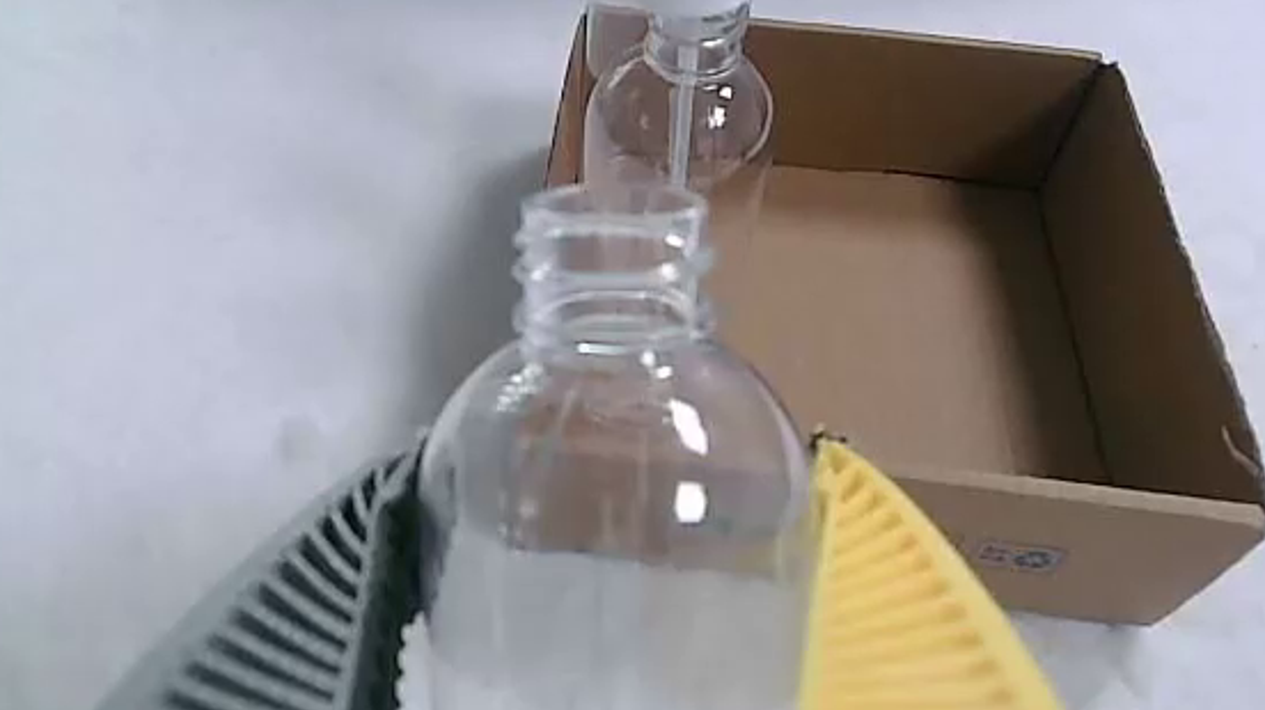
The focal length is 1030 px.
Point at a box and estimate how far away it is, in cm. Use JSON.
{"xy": [965, 227], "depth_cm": 34.5}
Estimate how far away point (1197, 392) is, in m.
0.251
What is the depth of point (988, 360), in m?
0.309
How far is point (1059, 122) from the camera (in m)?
0.335
